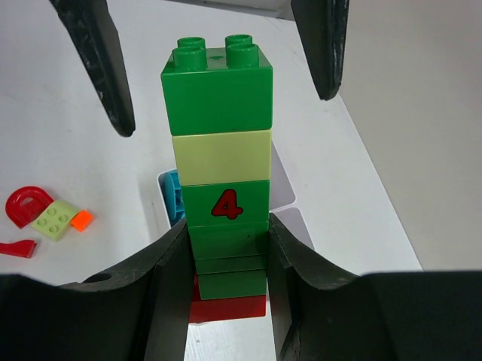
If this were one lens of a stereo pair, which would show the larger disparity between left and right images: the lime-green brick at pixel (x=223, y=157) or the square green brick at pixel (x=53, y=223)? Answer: The lime-green brick
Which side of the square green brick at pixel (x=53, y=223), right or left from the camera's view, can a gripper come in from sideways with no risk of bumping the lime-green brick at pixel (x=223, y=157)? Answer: Left
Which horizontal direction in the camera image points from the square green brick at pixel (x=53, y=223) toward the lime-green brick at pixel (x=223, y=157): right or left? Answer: Right
